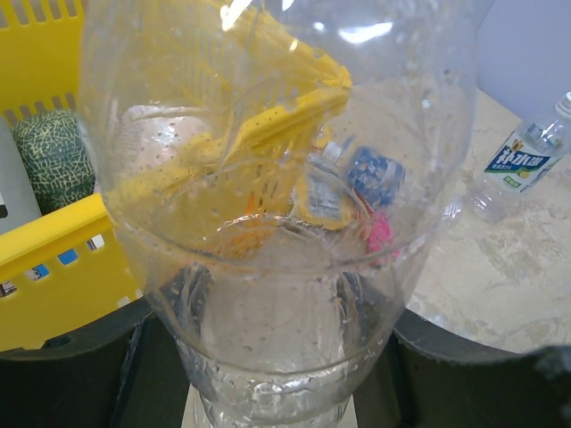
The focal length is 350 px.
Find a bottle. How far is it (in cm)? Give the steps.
Pixel: (538, 143)
Edge pixels: (507, 138), (544, 175)
Apparent span = sqrt((544 - 507)^2 + (175 - 138)^2) = 52 px
Physical span ≈ 6.7 cm
Distance from the camera = focal length * physical span / apparent span = 350 * 6.7 / 52 = 45.1 cm
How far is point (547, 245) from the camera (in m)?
0.529
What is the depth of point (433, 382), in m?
0.061
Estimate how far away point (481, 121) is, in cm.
72.3
